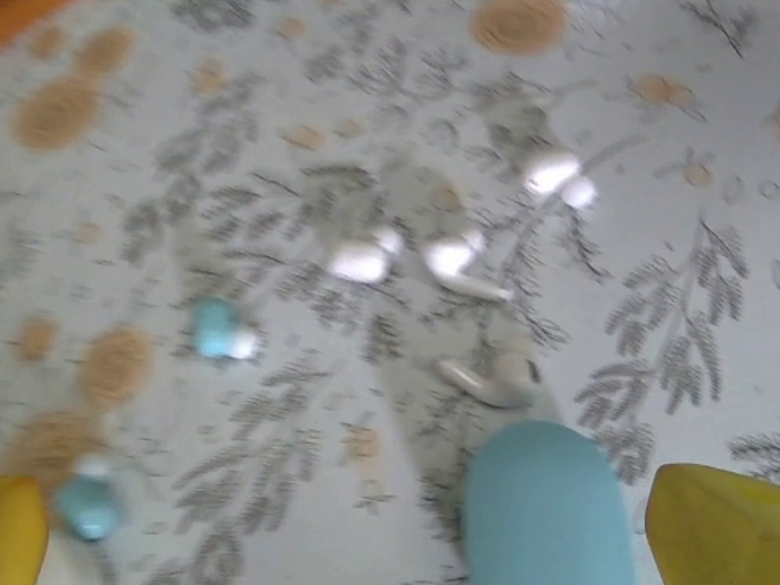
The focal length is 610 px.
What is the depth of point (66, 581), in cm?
17.1
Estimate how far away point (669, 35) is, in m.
0.247
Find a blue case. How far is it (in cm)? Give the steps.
Position in the image: (548, 533)
Endpoints: (463, 537), (632, 537)
Size in pixels = 632 - 463 = 169 px
True size ≈ 4.1 cm
Distance from the camera = focal length × true size / size in pixels = 610 × 4.1 / 169 = 14.8 cm
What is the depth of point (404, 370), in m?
0.205
